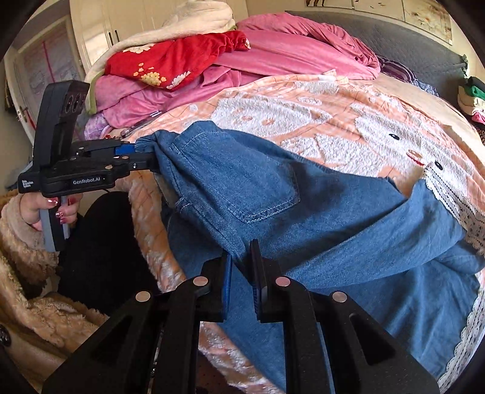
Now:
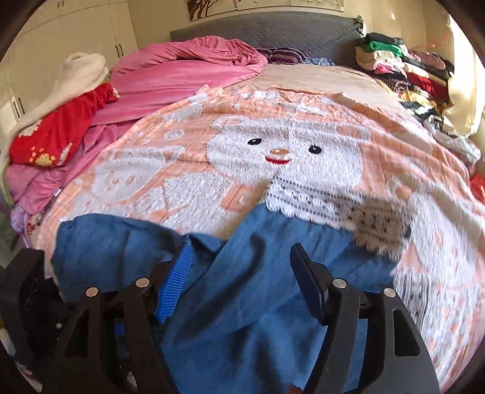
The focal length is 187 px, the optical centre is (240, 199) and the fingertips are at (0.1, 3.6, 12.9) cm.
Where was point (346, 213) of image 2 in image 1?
[464, 217]
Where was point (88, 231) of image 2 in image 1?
[240, 143]
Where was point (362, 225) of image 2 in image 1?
[470, 232]
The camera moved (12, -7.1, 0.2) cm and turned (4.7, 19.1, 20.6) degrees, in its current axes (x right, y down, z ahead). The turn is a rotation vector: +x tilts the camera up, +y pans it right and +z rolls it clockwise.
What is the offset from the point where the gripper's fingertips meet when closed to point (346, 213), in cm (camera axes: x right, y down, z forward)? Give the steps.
Match in image 1: (464, 217)
Lens distortion: too large to triangulate
Depth by eye ~ 20.1 cm
Right of the camera ~ 12.9 cm
Down from the camera ~ 1.7 cm
From the fingertips = (right, down, depth) - fingertips = (12.9, 1.7, 20.1) - (0.1, 3.6, 12.9) = (12.8, -1.9, 7.2) cm
Between the fingers? no
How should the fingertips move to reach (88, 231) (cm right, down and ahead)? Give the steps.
Match in image 1: (240, 143)
Lens distortion: too large to triangulate
Depth by eye ~ 19.7 cm
Right of the camera ~ -21.6 cm
Down from the camera ~ 4.5 cm
From the fingertips = (right, down, depth) - fingertips = (-21.6, 4.5, 19.7) - (0.1, 3.6, 12.9) = (-21.7, 0.9, 6.8) cm
Between the fingers? no
